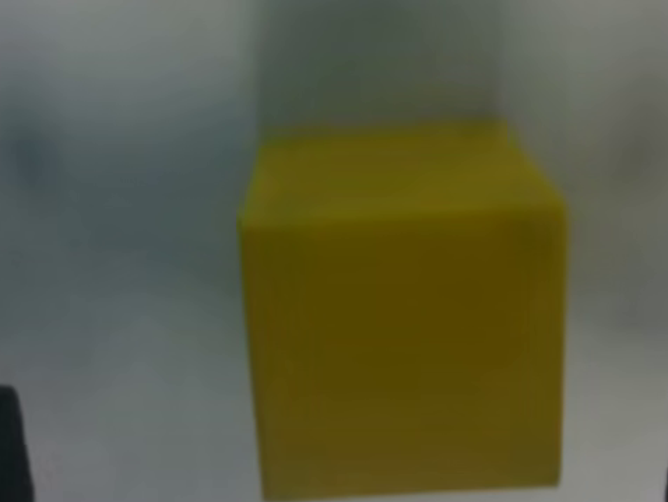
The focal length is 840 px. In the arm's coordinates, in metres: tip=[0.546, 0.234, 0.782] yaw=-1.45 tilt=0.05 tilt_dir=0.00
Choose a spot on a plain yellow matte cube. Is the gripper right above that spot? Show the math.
Plain yellow matte cube: at (401, 311)
Spot straight below the gripper: (362, 410)
Error right in the picture ≈ 0.005 m
Error up in the picture ≈ 0.022 m
Picture right, in the arm's axes = (cos(yaw), sin(yaw)) = (cos(-1.45), sin(-1.45)) = (0.121, -0.993)
Picture up, in the arm's axes = (-sin(yaw), cos(yaw)) = (0.993, 0.121)
Move = error right × picture right + error up × picture up = 0.005 × (0.121, -0.993) + 0.022 × (0.993, 0.121) = (0.022, -0.002) m
New position = tip + move = (0.546, 0.234) + (0.022, -0.002) = (0.568, 0.232) m
Length of the move = √(0.022² + (-0.002)²) = 0.022 m
Lined up (within 0.02 m)? 0.022 ≥ 0.02, so no
